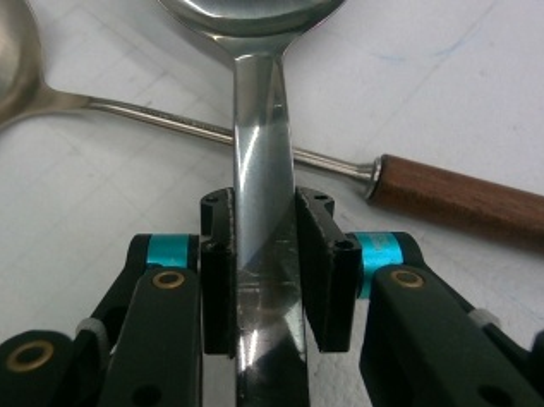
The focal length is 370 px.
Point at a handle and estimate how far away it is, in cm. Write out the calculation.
Location: (519, 218)
Opposite edges: (477, 234), (491, 182)
Size in the image = √((491 - 477)² + (234 - 182)²) = 54 px
Physical size ≈ 1.6 cm
Distance from the camera = focal length · physical size / size in the image = 370 · 1.6 / 54 = 11.0 cm
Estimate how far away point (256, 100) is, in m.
0.108
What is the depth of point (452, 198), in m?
0.110
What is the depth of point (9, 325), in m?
0.117
